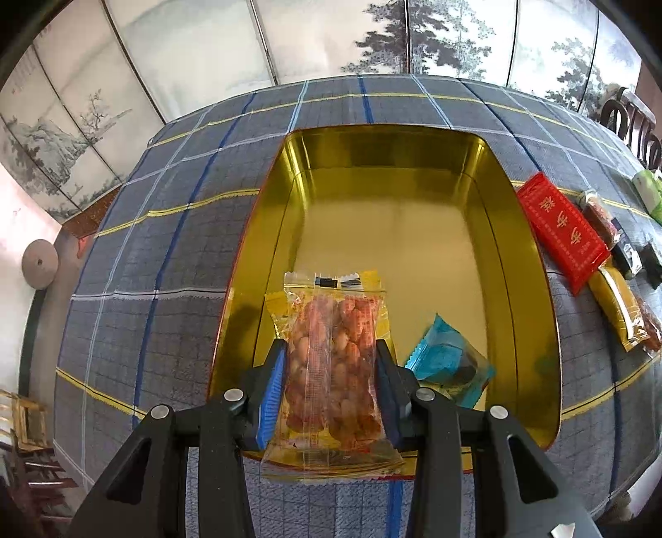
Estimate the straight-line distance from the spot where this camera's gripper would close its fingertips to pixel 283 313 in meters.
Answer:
0.038

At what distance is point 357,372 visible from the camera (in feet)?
0.345

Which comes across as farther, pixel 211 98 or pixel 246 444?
pixel 211 98

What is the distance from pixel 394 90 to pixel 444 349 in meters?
0.402

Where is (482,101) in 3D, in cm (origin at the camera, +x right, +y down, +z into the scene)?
(25.9, -30.5, 29.3)

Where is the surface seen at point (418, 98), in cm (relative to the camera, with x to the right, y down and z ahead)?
(13.6, -28.0, 30.0)

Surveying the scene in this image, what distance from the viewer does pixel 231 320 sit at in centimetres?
12.6

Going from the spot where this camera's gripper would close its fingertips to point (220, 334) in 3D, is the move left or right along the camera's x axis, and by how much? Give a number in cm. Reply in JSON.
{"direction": "left", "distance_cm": 5.4}

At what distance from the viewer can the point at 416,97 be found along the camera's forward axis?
30.2 centimetres

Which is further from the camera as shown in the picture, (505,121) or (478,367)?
(505,121)

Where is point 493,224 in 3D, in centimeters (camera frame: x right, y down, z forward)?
(13.3, -4.6, 17.3)

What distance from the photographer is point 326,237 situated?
7.72 inches

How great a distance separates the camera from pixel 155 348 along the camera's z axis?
17.3 centimetres

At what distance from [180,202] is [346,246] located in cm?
21.1

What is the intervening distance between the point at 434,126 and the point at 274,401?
13.09 inches

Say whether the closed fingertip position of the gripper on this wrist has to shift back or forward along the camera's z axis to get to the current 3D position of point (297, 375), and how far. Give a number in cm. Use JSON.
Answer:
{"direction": "back", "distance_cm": 2.4}

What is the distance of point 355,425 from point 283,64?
1.040m

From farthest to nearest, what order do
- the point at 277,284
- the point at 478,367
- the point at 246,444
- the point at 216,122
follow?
the point at 216,122 → the point at 277,284 → the point at 478,367 → the point at 246,444

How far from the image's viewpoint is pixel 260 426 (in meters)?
0.066

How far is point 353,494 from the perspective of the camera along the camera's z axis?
11.2 centimetres

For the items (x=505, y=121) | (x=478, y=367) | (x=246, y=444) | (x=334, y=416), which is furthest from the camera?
(x=505, y=121)

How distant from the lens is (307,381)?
10.4 cm

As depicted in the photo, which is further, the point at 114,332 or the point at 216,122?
the point at 216,122

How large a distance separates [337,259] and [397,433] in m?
0.136

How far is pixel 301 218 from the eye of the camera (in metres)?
0.209

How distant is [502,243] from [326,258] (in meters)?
0.136

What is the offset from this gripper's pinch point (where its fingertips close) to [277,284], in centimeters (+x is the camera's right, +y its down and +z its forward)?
(-3.7, -3.2, 4.6)
